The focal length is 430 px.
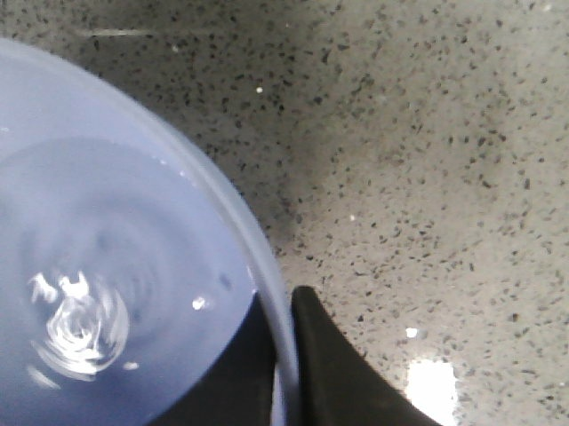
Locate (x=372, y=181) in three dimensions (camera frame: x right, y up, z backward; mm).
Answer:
(29, 8, -152)

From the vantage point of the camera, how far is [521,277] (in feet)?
0.492

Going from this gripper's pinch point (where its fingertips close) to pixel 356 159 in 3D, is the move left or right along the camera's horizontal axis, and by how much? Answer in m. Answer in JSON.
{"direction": "right", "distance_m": 0.023}

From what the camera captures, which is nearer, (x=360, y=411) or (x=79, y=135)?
(x=360, y=411)

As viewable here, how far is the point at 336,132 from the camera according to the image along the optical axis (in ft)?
0.497

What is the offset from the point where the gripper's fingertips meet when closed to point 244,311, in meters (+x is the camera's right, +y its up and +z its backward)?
(-0.015, -0.003, -0.023)

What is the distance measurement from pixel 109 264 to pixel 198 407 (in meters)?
0.092

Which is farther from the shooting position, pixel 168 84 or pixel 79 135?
pixel 168 84

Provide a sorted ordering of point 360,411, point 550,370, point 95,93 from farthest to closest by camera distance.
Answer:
point 550,370
point 95,93
point 360,411

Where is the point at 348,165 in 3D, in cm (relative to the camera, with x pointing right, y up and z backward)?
(2.1, 1.3, -15.2)

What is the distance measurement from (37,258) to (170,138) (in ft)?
0.195

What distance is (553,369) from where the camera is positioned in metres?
0.152

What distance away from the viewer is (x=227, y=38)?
0.498 feet

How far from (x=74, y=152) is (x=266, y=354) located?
0.306 ft

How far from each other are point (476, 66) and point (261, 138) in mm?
76

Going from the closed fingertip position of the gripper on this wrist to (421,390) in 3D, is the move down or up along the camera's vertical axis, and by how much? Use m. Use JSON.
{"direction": "down", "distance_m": 0.035}

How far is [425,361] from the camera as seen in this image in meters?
0.156

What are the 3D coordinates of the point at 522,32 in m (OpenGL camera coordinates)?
(0.076, 0.056, -0.143)

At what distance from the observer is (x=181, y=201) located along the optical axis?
0.139 m

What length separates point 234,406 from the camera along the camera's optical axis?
6.5 cm

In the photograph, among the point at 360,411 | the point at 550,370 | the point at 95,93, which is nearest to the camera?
the point at 360,411

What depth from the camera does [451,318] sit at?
15.3cm

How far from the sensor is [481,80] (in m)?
0.145

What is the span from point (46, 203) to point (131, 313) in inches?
1.76

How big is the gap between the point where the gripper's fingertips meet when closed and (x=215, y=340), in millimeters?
37

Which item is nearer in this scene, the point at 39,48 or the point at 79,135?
the point at 79,135

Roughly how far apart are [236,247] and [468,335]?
87 mm
